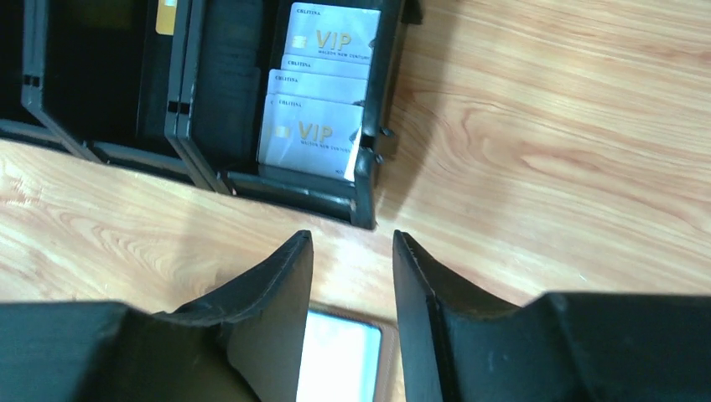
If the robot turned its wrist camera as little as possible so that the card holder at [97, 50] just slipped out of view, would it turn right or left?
right

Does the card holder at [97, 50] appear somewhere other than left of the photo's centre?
no

